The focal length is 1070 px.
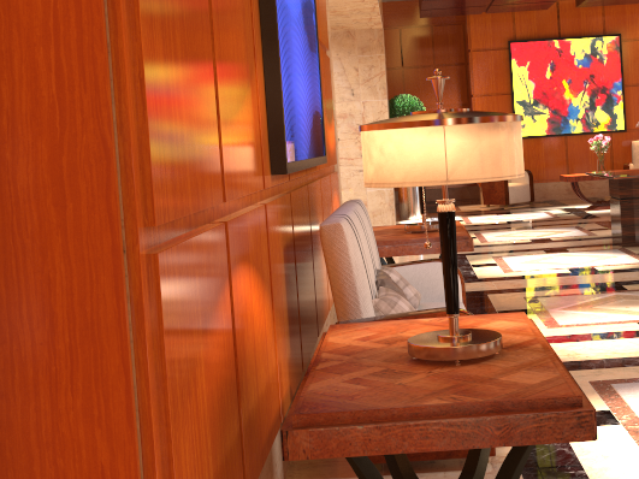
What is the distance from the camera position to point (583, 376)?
5.24 m

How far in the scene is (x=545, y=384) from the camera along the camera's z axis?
258cm

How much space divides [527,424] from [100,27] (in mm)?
1285

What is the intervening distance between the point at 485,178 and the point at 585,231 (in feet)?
33.3

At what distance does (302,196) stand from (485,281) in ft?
14.2

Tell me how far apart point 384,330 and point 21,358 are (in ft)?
5.55

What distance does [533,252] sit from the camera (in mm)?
10802

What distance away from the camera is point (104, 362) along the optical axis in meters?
1.99

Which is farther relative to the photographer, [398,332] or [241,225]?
[398,332]

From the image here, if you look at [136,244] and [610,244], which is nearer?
[136,244]

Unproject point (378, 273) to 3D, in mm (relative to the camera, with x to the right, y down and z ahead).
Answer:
(269, 155, 4853)

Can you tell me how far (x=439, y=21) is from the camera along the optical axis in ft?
68.1

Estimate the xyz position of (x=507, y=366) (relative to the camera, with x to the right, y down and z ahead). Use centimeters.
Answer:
(50, 34, 282)

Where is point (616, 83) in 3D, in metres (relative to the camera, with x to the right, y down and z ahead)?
(5.24, -2.75, 18.37)

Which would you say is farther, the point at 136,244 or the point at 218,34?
the point at 218,34

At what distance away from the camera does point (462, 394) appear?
2.56 metres

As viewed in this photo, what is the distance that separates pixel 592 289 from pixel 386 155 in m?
5.56

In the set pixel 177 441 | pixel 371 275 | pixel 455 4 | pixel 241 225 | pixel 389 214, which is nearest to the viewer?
pixel 177 441

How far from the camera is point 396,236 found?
6.93 m

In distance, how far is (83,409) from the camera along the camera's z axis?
1998 mm

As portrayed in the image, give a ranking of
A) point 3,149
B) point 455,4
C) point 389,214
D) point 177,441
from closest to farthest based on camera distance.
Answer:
1. point 3,149
2. point 177,441
3. point 389,214
4. point 455,4

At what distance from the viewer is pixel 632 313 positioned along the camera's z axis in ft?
22.5

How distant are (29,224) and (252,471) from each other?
1.26 meters
